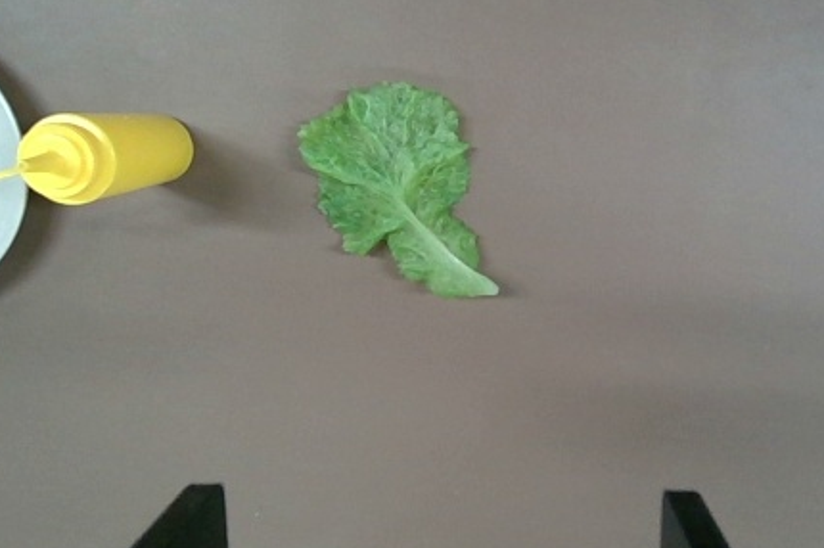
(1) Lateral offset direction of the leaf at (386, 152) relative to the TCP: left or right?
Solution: left
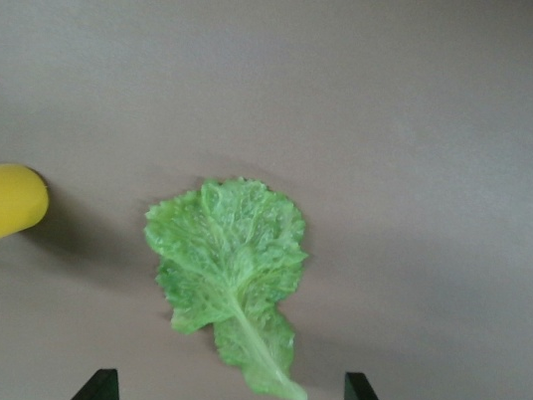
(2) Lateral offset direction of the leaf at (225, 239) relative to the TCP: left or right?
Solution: left
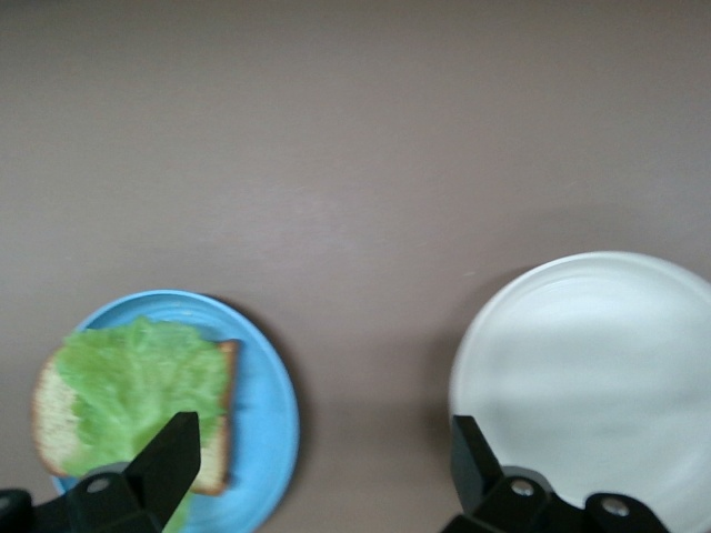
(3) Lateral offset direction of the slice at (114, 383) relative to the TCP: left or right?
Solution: left
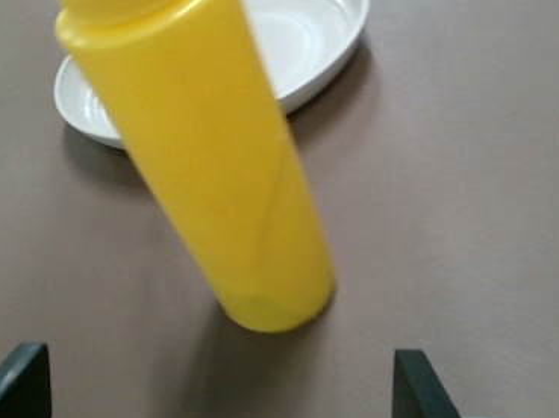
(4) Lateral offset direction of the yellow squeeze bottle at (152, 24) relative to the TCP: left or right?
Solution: left
